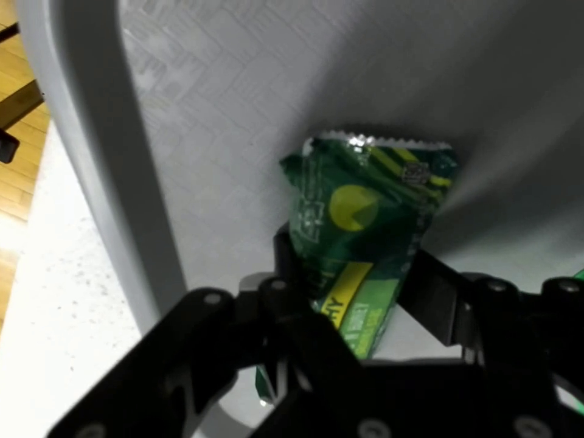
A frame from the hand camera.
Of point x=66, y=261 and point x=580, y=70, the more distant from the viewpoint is point x=66, y=261.
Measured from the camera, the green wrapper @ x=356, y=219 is 5.4in away.
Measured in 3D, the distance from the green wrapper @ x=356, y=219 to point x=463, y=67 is 2.1in.
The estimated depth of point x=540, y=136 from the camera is 5.6in.
